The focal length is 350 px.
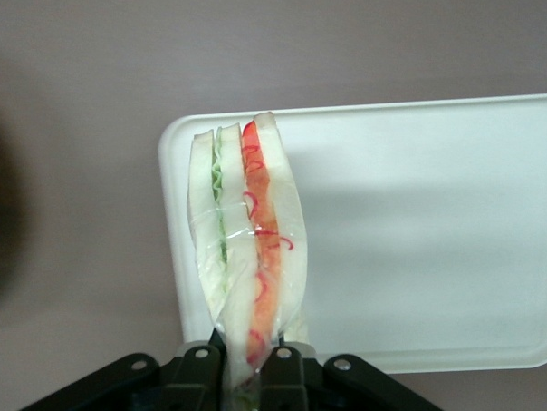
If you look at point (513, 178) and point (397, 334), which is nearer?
point (513, 178)

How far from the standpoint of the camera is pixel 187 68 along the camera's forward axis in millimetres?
312

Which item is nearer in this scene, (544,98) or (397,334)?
(544,98)

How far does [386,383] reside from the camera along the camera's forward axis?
0.324ft

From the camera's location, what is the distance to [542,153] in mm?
312

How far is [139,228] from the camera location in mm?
344

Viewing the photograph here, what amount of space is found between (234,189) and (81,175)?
0.25 meters

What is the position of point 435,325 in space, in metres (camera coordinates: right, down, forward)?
(0.164, 0.122, 0.350)

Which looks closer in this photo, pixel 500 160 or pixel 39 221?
pixel 500 160

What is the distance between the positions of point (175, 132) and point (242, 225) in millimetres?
209

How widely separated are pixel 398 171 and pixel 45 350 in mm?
409

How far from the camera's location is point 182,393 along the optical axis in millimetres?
90

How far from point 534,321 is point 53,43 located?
525 mm

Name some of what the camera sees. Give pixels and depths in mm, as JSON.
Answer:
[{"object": "sandwich", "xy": [247, 245], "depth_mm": 138}]

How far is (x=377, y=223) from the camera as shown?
0.33 meters

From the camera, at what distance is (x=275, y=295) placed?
0.13 meters

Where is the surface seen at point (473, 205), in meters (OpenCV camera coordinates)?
(0.187, 0.000, 0.324)

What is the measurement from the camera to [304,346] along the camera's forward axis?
0.12 m
